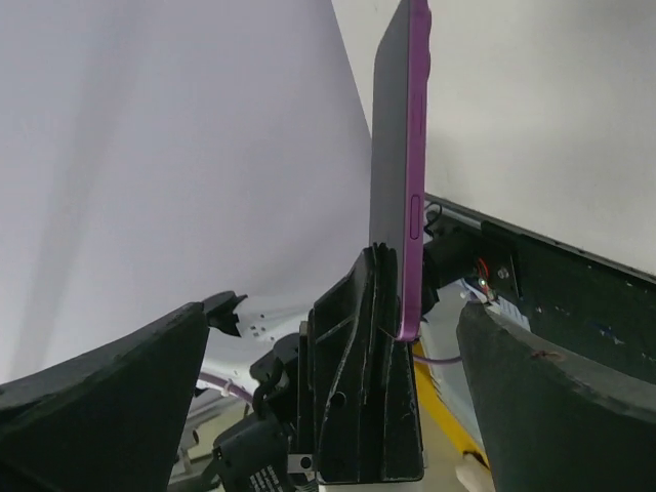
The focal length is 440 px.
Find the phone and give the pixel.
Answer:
[402, 154]

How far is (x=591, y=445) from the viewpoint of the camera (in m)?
0.068

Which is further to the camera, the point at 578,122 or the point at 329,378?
the point at 578,122

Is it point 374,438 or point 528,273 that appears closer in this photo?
point 374,438

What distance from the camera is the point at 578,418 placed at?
0.071 metres

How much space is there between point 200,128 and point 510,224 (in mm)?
518

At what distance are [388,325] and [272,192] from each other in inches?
24.60

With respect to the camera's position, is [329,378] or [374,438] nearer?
[374,438]

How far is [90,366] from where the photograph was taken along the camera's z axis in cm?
8.8

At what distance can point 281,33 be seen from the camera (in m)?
0.726

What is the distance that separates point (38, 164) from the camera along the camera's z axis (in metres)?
0.693

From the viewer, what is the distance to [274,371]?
14.94 inches

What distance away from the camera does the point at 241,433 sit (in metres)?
0.311

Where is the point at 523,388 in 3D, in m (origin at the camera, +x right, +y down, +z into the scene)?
(0.042, 0.031, 0.093)

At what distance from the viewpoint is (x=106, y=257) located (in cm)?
76.0

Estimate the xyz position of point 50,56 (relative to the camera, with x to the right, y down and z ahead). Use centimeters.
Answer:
(-40.6, -27.7, 65.7)

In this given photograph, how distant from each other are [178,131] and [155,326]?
26.90 inches
